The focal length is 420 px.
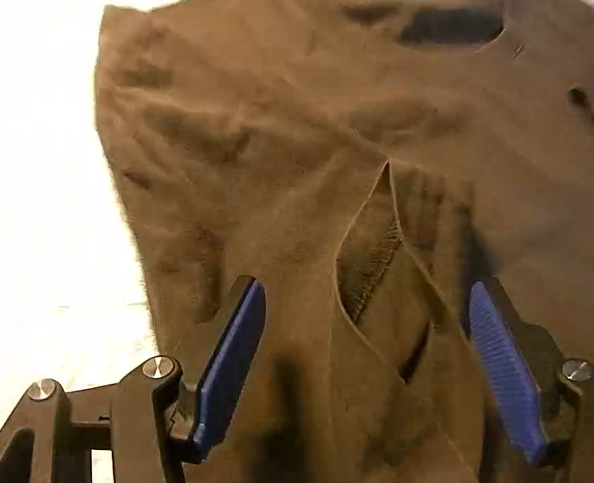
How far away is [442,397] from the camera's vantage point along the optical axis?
140 mm

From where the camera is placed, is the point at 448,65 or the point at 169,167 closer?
the point at 169,167

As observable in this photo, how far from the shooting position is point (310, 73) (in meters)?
0.195

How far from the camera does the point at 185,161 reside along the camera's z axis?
0.502ft

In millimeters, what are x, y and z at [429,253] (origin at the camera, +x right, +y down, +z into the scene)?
(52, 6, 161)

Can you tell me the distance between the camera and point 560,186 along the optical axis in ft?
0.622

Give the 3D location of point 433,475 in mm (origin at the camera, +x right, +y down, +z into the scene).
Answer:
(43, 84, 127)

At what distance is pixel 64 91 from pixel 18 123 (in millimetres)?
28

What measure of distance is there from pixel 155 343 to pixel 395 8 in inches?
8.35

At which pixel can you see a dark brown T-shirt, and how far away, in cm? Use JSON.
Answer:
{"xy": [345, 110], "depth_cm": 18.4}

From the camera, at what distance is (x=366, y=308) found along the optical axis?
0.495ft

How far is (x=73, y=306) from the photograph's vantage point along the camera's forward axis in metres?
0.142

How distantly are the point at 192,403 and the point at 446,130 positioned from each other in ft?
0.566

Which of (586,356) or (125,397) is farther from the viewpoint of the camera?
(586,356)

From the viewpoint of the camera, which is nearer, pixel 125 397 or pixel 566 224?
pixel 125 397

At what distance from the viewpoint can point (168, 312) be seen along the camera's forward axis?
0.456 ft

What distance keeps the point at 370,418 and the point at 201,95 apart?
0.140m

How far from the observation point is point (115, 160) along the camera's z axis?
0.144 m
